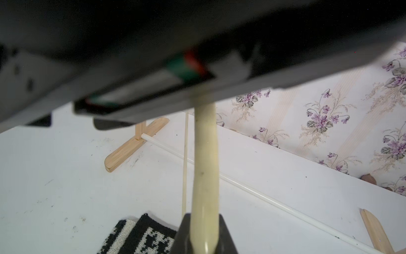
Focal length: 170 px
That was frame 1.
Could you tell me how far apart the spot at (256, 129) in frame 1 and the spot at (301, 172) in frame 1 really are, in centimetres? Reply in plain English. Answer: distance from the spot at (256, 129) in frame 1 to the spot at (301, 172) in frame 1 is roughly 18.1 centimeters
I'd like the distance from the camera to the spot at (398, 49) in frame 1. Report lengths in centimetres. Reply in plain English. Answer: Along the camera's viewing axis, the spot at (398, 49) in frame 1 is 40.8 centimeters out.
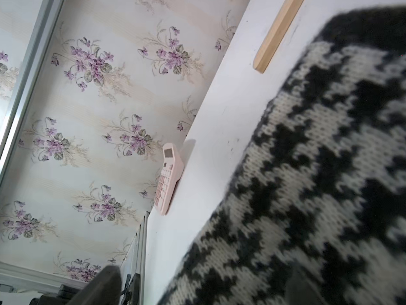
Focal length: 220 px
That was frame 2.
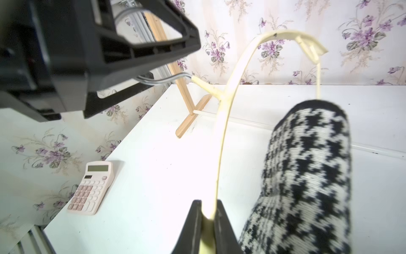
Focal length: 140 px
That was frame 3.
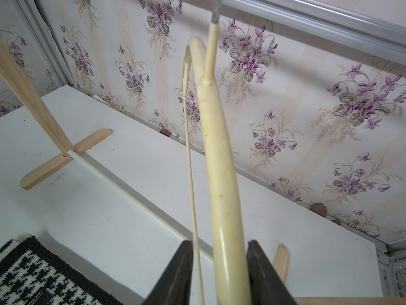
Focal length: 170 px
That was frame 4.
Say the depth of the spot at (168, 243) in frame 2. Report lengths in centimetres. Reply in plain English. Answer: Along the camera's viewing axis, the spot at (168, 243) in frame 2 is 37.2 centimeters out.
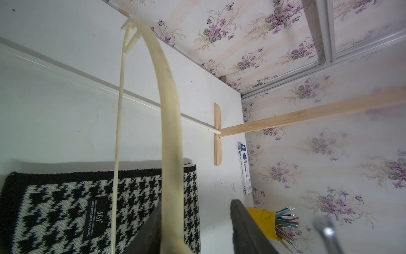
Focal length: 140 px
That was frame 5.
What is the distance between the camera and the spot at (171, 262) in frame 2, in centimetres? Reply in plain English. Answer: Along the camera's viewing axis, the spot at (171, 262) in frame 2 is 32.9 centimeters out.
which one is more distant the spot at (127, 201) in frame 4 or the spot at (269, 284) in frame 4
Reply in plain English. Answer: Comparing how far the spot at (127, 201) in frame 4 and the spot at (269, 284) in frame 4 are from the camera, the farther is the spot at (127, 201) in frame 4.
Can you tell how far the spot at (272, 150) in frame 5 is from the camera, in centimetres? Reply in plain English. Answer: The estimated depth of the spot at (272, 150) in frame 5 from the camera is 72.6 centimeters.
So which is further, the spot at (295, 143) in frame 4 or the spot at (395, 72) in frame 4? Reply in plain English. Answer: Comparing how far the spot at (295, 143) in frame 4 and the spot at (395, 72) in frame 4 are from the camera, the farther is the spot at (295, 143) in frame 4.
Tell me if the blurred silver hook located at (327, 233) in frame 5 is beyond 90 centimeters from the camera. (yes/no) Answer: No
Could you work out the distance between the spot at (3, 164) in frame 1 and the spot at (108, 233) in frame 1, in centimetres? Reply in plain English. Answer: The 3D distance between the spot at (3, 164) in frame 1 and the spot at (108, 233) in frame 1 comes to 25.7 centimeters.
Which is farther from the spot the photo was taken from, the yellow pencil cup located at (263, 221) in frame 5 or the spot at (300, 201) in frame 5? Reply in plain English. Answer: As for the yellow pencil cup located at (263, 221) in frame 5 and the spot at (300, 201) in frame 5, the farther away is the spot at (300, 201) in frame 5.
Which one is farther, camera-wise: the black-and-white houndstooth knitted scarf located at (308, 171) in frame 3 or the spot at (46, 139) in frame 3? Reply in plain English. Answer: Of the pair the black-and-white houndstooth knitted scarf located at (308, 171) in frame 3 and the spot at (46, 139) in frame 3, the one farther out is the spot at (46, 139) in frame 3.
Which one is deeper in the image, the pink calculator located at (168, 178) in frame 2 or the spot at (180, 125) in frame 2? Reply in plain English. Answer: Between the spot at (180, 125) in frame 2 and the pink calculator located at (168, 178) in frame 2, the one lying at greater depth is the spot at (180, 125) in frame 2.
